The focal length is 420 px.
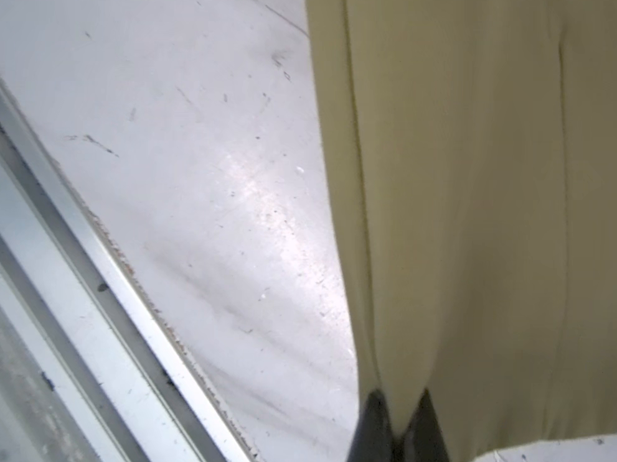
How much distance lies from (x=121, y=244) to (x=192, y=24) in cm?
9.5

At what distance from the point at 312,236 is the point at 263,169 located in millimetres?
34

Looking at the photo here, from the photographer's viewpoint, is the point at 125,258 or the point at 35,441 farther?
the point at 35,441

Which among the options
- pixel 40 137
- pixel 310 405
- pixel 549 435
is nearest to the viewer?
pixel 549 435

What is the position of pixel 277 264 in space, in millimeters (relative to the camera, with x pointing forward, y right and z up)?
(188, -11, -12)

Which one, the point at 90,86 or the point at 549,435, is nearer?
the point at 549,435

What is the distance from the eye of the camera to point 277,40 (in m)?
0.175

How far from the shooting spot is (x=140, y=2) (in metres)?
0.192

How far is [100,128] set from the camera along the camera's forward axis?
20.5 cm

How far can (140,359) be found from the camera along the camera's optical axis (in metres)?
0.214

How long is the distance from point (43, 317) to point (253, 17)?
0.159 metres

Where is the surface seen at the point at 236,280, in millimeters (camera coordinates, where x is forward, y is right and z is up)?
(194, -28, -18)

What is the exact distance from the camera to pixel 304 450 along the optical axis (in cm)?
19.4

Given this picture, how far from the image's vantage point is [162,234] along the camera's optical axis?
202mm

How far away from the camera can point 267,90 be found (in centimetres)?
17.9

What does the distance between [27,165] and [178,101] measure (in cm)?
7.7

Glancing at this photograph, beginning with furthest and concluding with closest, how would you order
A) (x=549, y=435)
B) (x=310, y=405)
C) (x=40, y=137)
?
(x=40, y=137), (x=310, y=405), (x=549, y=435)

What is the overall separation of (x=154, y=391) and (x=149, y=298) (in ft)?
0.128

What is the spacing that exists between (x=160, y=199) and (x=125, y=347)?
6.4 centimetres

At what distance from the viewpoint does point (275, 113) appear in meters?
0.180

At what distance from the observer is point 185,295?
20.2 centimetres

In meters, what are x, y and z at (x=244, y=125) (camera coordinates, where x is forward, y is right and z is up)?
(0.184, -0.026, 0.043)

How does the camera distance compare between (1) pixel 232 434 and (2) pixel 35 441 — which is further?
(2) pixel 35 441
